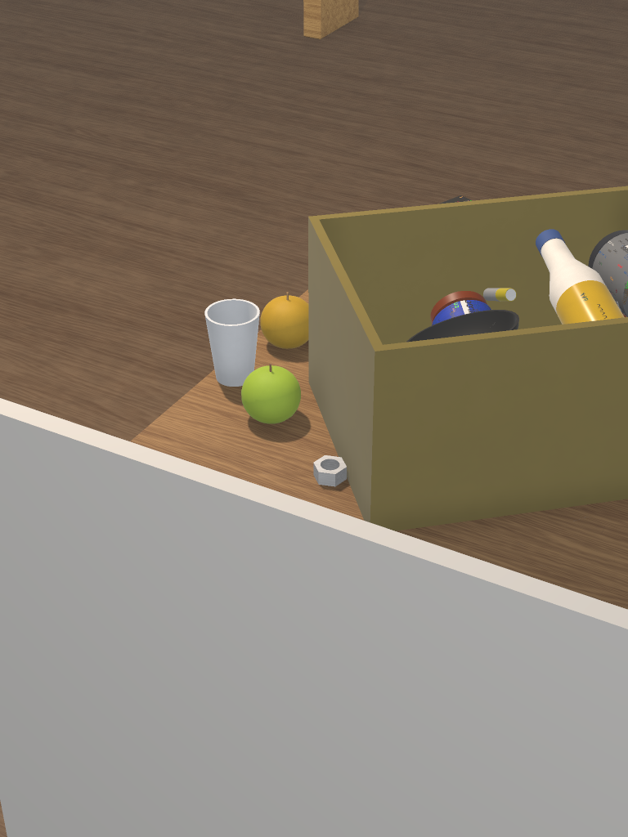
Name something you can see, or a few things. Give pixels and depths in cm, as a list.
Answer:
- battery (500, 294): 151.0 cm
- nut (329, 471): 147.7 cm

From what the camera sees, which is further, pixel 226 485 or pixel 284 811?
pixel 284 811

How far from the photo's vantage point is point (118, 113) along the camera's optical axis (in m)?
4.04

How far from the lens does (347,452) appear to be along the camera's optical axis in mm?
1474

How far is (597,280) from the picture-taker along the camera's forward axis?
57.55 inches

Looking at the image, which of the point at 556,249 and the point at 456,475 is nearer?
the point at 456,475

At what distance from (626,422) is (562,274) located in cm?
18.2

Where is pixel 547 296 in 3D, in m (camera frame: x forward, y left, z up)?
(1.650, -0.281, 0.147)

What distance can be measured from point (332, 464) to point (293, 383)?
116 millimetres

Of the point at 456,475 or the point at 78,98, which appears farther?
the point at 78,98

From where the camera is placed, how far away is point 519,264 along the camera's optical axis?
1617 mm

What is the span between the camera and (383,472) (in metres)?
1.37

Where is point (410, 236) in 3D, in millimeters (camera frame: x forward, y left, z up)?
(1565, -111, 208)

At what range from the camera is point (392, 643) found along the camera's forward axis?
109.5 cm

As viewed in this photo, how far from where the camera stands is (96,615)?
4.181 ft

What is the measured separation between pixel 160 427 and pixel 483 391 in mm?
415

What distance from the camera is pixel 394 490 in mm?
1388

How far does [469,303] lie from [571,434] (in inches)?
8.09
